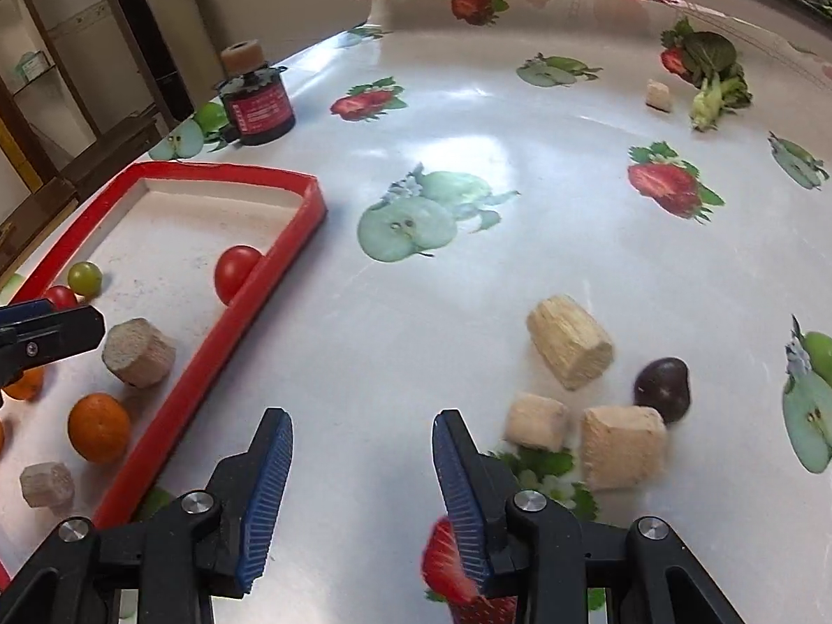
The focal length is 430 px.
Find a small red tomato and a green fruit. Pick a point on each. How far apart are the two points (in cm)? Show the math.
Small red tomato: at (237, 262), depth ≈ 22.1 cm
Green fruit: at (86, 278), depth ≈ 26.4 cm
Difference across the image ≈ 13.1 cm
Depth difference = 26.4 − 22.1 = 4.3 cm
Distance = √(difference across the image² + depth difference²) = √(13.1² + 4.3²) = 13.8 cm
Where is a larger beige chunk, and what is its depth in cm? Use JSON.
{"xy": [566, 335], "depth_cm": 15.9}
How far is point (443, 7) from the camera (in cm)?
44.8
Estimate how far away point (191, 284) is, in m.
0.26
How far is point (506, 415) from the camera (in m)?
0.17
